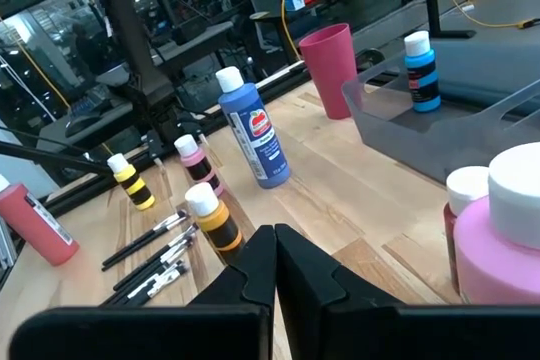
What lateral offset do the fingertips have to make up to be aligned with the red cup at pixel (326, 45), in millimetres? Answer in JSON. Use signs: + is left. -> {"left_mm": -100}
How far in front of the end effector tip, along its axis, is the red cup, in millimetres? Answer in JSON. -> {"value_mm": 404}
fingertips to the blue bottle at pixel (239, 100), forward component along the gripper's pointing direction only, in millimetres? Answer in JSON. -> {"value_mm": 298}
